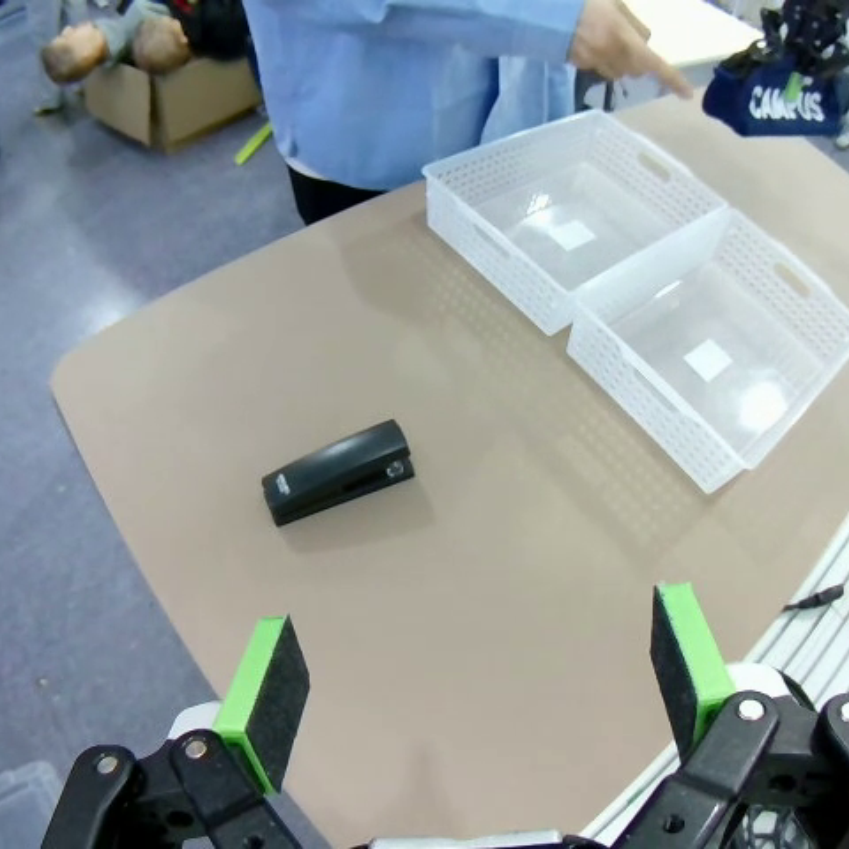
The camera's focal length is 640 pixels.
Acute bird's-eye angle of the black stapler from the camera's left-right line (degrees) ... 26
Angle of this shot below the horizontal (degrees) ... 58
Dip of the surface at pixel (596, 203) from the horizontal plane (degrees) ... 1
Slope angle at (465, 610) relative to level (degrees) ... 0
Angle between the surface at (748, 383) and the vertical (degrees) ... 90
